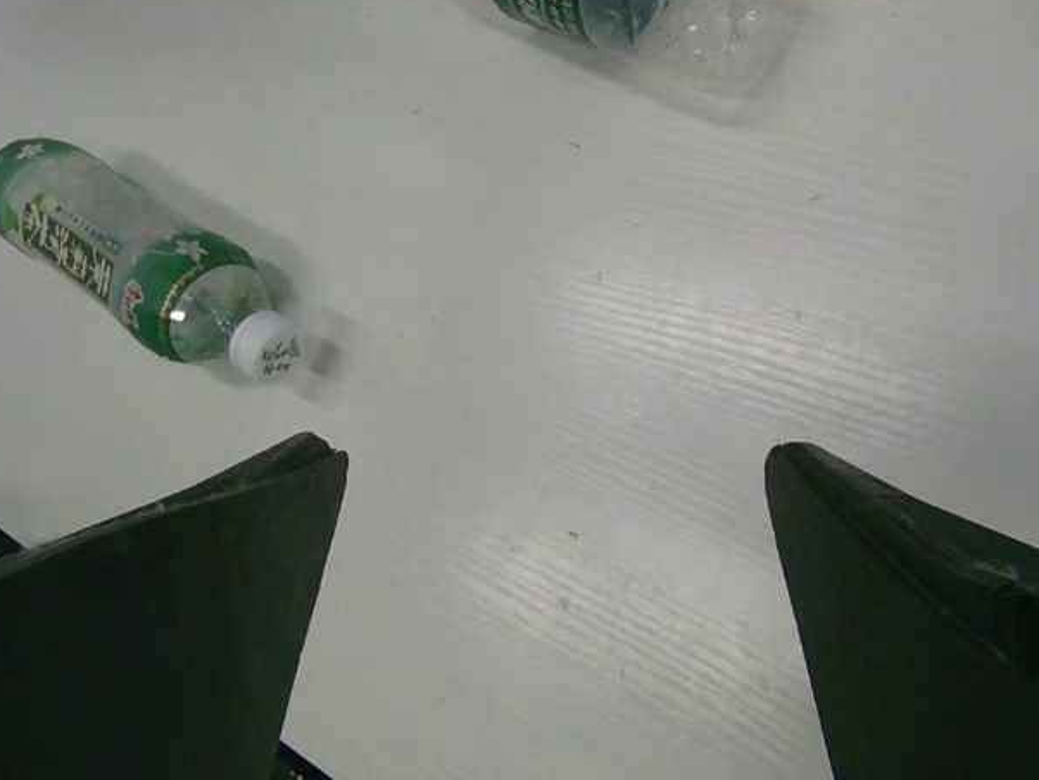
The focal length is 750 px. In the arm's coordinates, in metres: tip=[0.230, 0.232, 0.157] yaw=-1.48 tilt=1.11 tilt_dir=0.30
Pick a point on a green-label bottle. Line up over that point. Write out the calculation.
Green-label bottle: pixel (175, 280)
Going straight down, the gripper lands at: (707, 480)
Error right in the picture ≈ -0.223 m
Error up in the picture ≈ 0.089 m
Picture right, in the arm's axes = (cos(yaw), sin(yaw)) = (cos(-1.48), sin(-1.48)) = (0.091, -0.996)
Picture up, in the arm's axes = (-sin(yaw), cos(yaw)) = (0.996, 0.091)
Move = error right * picture right + error up * picture up = -0.223 * (0.091, -0.996) + 0.089 * (0.996, 0.091) = (0.068, 0.230) m
Goal = tip + move = (0.230, 0.232) + (0.068, 0.230) = (0.298, 0.462) m
Length of the move = sqrt(0.068^2 + 0.230^2) = 0.240 m
Already lined up (within 0.02 m)? 0.240 >= 0.02, so no
